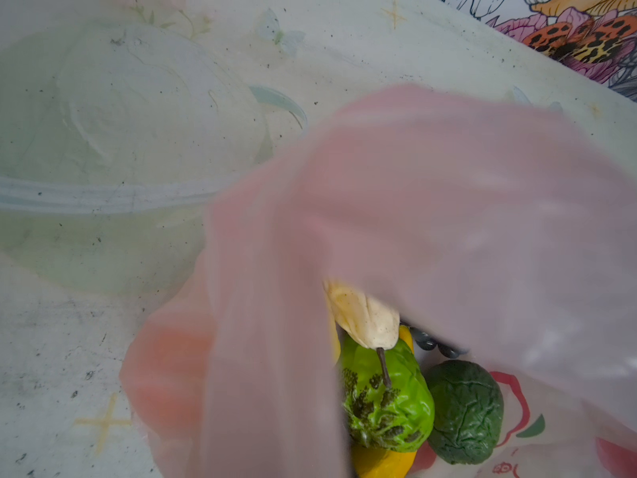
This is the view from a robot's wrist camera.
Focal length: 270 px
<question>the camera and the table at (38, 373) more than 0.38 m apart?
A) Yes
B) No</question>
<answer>B) No</answer>
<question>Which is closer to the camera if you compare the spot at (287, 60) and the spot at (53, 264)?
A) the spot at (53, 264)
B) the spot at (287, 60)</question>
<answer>A) the spot at (53, 264)</answer>
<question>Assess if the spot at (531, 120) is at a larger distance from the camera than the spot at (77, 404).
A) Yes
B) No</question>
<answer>A) Yes</answer>
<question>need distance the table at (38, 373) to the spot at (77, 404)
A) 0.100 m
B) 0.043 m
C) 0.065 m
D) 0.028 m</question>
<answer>D) 0.028 m</answer>
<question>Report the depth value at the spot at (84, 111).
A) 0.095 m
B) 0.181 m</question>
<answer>B) 0.181 m</answer>
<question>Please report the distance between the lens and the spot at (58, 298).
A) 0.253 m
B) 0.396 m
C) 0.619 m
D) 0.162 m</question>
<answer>D) 0.162 m</answer>
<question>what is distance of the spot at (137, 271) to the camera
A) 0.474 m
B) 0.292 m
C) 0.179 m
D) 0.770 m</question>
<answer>C) 0.179 m</answer>
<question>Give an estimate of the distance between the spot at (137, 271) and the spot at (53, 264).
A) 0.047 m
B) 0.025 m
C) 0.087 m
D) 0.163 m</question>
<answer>A) 0.047 m</answer>
